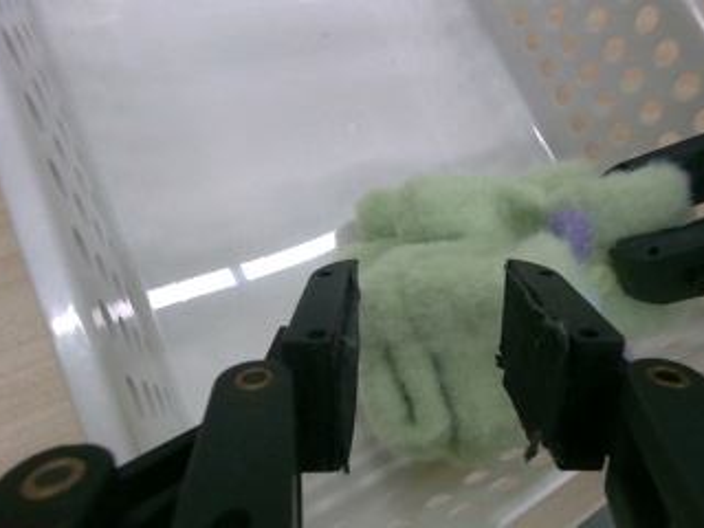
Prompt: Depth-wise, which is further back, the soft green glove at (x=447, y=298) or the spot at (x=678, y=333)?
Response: The spot at (x=678, y=333) is further away.

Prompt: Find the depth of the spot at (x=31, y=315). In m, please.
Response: It's 0.147 meters away.

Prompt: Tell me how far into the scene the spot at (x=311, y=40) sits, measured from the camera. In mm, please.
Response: About 206 millimeters.

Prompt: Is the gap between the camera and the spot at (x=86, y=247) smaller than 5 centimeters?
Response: No.

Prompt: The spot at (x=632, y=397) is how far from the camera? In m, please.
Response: 0.059 meters from the camera.

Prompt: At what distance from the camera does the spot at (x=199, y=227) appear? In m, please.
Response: Roughly 0.168 meters from the viewpoint.

